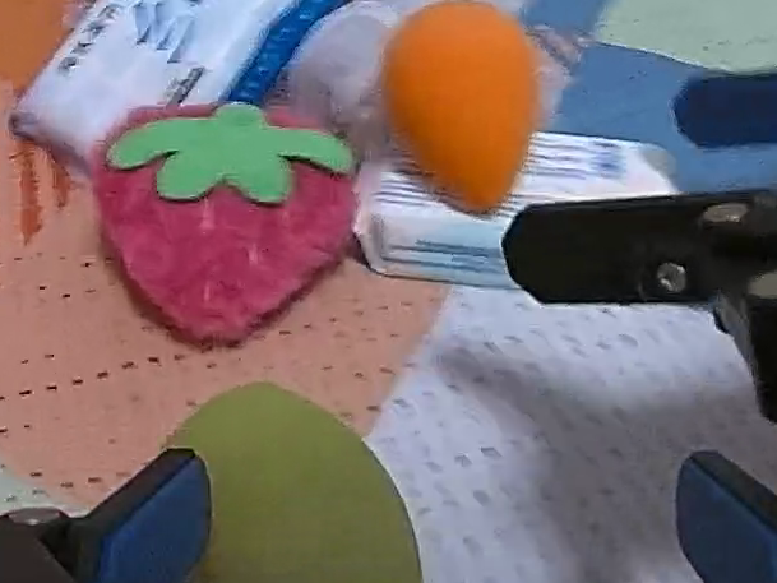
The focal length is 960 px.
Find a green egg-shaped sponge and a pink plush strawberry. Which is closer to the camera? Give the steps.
Green egg-shaped sponge: at (311, 536), depth ≈ 16.3 cm
Pink plush strawberry: at (227, 208), depth ≈ 21.4 cm
Comparison: 16.3 < 21.4
Closer to the camera: green egg-shaped sponge
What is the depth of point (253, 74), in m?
0.256
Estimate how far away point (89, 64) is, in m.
0.274
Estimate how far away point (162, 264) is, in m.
0.213
